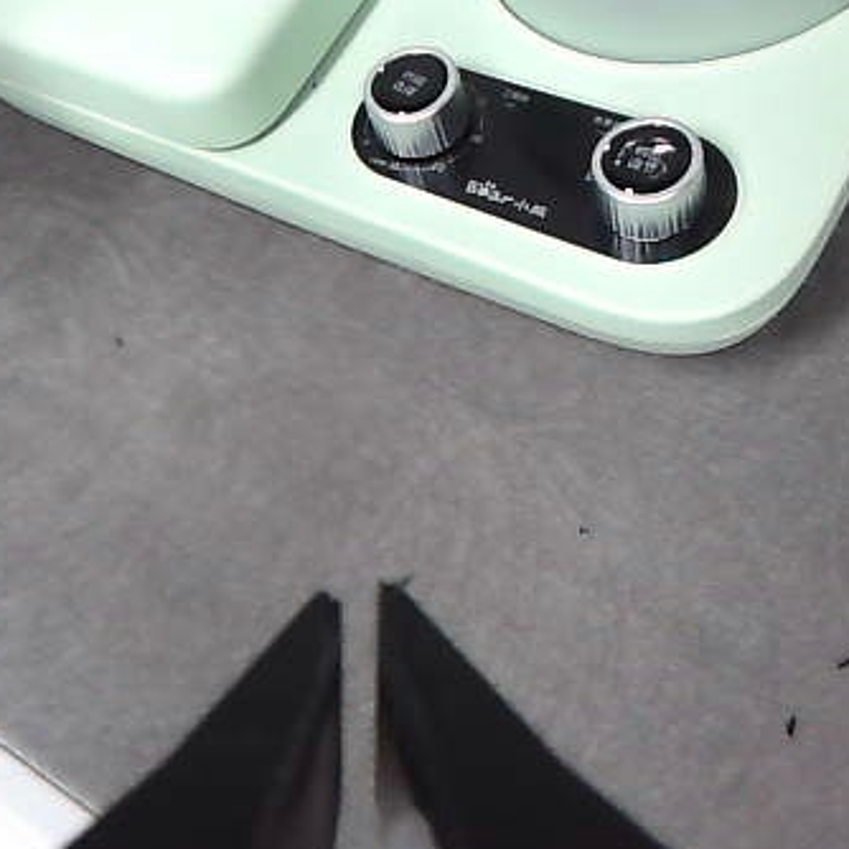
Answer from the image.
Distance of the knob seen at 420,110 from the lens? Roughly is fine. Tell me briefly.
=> In camera coordinates, the knob seen at 420,110 has a depth of 38 centimetres.
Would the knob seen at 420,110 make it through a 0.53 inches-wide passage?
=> No.
